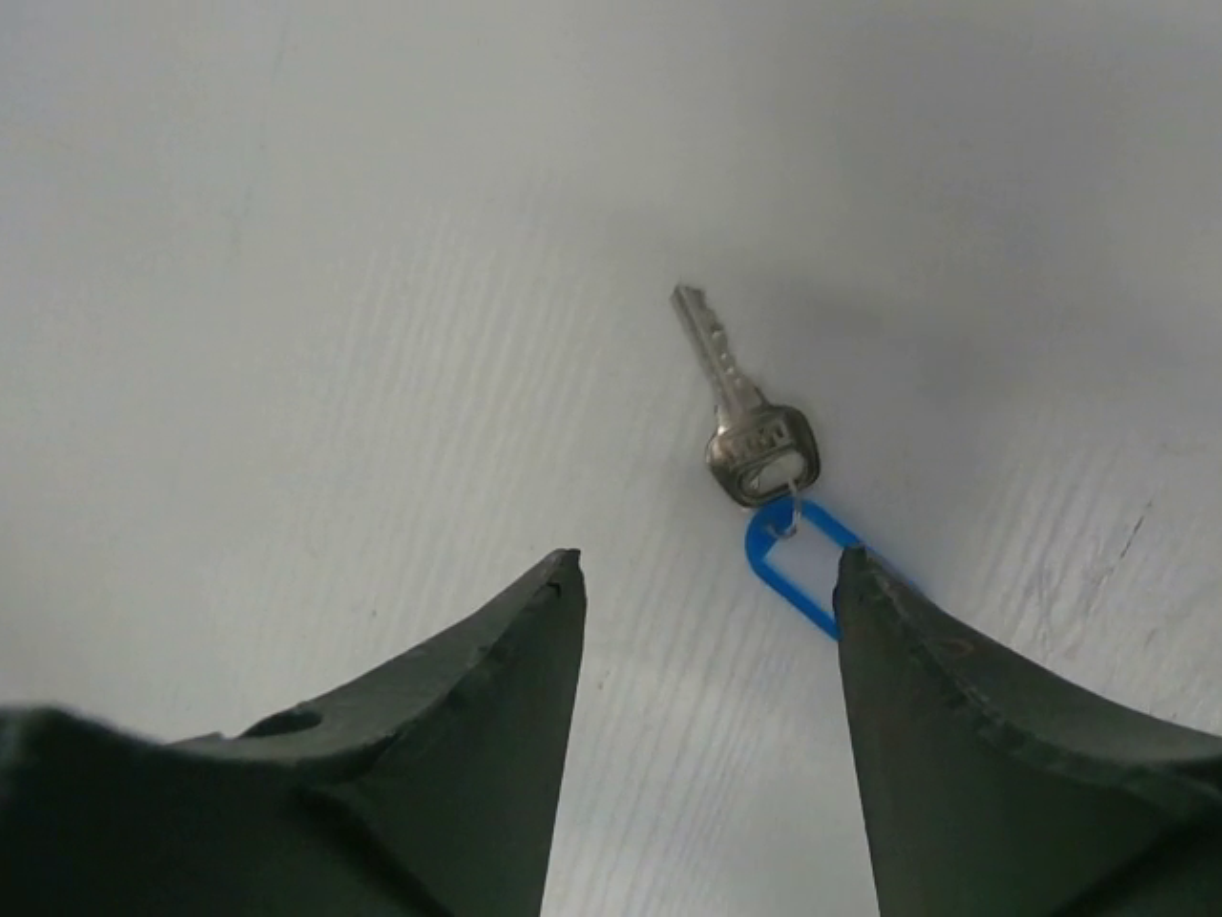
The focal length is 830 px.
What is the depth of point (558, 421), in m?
0.202
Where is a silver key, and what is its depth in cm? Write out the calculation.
Location: (762, 453)
Edge pixels: (696, 289), (778, 495)
Apparent size = √((778 - 696)² + (495 - 289)²) = 222 px
True size ≈ 5.1 cm
Distance from the camera = focal length · true size / apparent size = 830 · 5.1 / 222 = 19.1 cm
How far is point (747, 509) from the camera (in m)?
0.194
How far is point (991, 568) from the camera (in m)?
0.184
